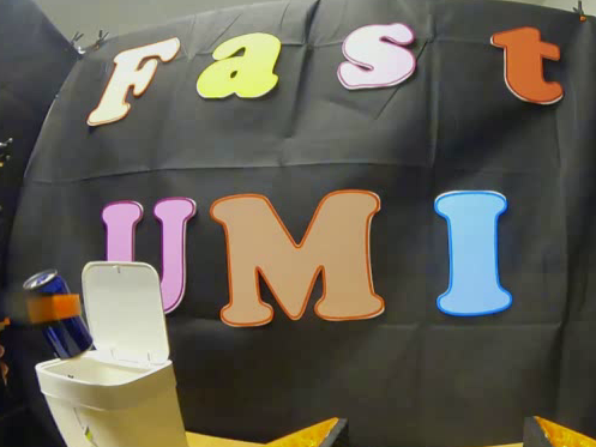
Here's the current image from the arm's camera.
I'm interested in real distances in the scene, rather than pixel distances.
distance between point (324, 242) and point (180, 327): 0.410m
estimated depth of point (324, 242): 0.829m
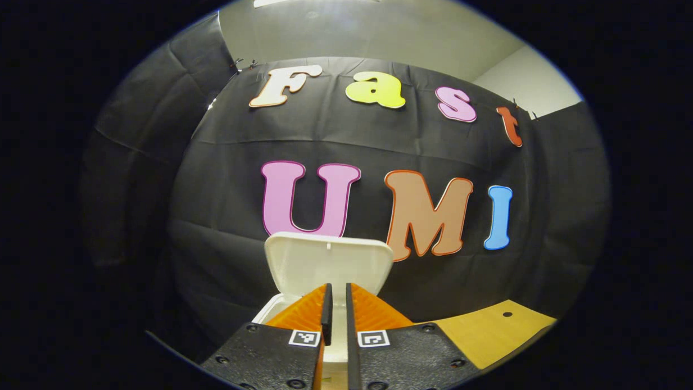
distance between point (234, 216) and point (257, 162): 0.209m
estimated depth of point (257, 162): 0.508m
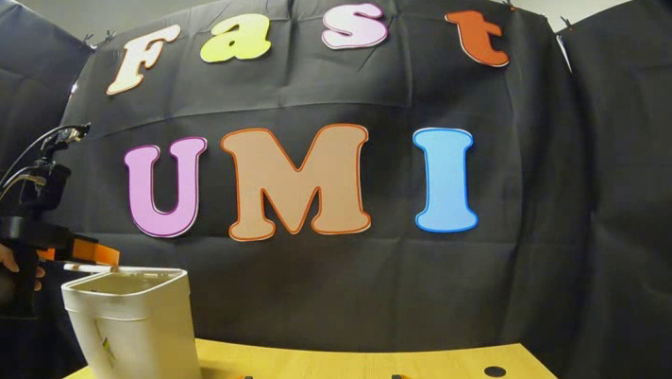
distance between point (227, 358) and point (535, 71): 1.269m
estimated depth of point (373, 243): 0.739m
